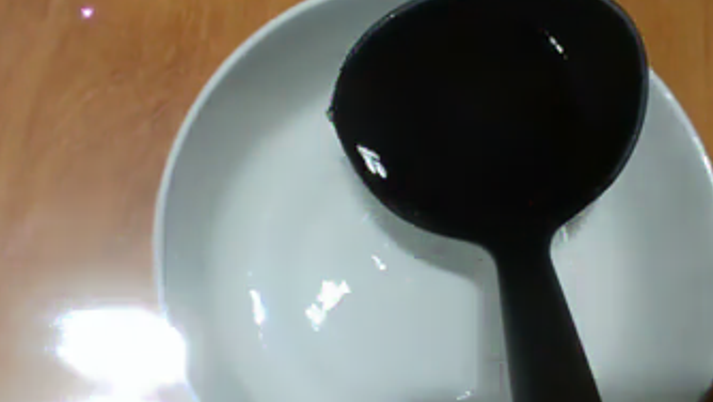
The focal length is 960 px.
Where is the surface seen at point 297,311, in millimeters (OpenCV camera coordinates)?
(-22, 40, 354)

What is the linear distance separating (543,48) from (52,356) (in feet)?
0.71

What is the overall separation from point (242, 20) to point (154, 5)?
34 mm

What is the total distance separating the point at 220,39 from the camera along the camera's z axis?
38.9cm

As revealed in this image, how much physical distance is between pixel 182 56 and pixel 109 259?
0.09 m

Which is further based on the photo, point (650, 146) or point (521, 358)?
point (650, 146)

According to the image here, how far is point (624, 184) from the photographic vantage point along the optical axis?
34.8 cm

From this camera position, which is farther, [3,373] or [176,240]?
[3,373]

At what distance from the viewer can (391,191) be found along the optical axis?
24.9 cm

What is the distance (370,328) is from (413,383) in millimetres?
26

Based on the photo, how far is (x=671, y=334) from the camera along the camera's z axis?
31.2 centimetres

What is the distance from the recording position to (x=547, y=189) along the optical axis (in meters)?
0.24

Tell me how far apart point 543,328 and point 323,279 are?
0.598ft

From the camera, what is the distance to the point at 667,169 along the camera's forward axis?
326 millimetres

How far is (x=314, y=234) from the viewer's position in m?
0.36

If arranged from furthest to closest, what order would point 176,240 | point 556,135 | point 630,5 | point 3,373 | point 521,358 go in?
point 630,5, point 3,373, point 176,240, point 556,135, point 521,358

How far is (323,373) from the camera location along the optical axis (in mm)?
346

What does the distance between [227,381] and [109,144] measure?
4.70 inches

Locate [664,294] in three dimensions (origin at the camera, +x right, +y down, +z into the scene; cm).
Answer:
(10.4, 3.1, 32.0)

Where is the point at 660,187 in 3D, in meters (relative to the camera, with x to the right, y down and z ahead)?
(0.105, -0.005, 0.329)

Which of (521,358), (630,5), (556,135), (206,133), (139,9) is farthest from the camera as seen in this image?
(630,5)

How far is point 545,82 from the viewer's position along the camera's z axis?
0.24 meters

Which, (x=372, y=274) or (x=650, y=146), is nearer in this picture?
(x=650, y=146)
